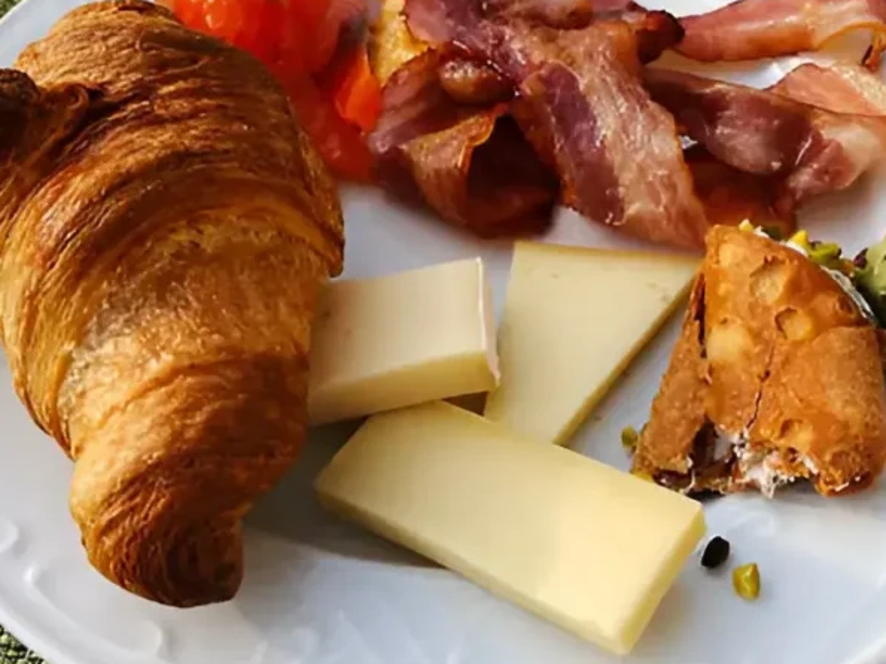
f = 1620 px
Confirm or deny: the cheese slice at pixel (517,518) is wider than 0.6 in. yes
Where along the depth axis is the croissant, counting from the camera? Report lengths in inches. roughly 13.6 in
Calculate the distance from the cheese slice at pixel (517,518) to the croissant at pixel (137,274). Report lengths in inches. roughly 3.8 in
